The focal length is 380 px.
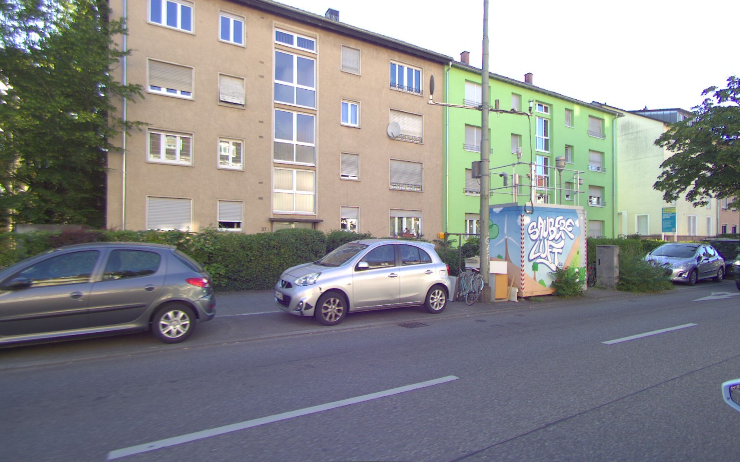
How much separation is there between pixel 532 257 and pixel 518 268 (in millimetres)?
584

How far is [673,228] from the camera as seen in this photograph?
38573 mm

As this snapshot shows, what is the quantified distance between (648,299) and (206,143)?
16829mm

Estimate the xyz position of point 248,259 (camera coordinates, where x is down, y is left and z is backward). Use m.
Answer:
(0.66, 3.35, -10.23)

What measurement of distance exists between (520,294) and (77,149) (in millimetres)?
15006

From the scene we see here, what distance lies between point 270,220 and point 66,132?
810 centimetres

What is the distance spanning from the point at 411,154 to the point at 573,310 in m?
15.4

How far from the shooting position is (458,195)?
23.7 meters

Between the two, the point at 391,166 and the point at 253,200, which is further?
the point at 391,166

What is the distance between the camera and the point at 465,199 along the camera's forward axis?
24.1 metres

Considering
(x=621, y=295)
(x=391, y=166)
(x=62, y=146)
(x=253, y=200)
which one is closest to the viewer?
(x=621, y=295)

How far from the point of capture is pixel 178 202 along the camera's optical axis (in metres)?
16.2

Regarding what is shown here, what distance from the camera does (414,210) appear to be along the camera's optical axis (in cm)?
2243

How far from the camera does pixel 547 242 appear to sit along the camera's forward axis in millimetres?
10433

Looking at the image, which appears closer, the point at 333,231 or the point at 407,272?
the point at 407,272

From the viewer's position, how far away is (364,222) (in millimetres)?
20577

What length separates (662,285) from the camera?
502 inches

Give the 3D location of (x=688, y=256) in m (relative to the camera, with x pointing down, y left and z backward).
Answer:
(0.79, -11.72, -14.09)

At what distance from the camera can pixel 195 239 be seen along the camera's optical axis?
9.54 metres

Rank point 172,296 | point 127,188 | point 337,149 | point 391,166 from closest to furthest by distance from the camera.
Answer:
1. point 172,296
2. point 127,188
3. point 337,149
4. point 391,166

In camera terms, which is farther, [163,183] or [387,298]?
[163,183]

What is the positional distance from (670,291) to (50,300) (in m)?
14.5

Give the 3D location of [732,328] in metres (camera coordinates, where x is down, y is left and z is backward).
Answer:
(1.48, -5.84, -6.17)
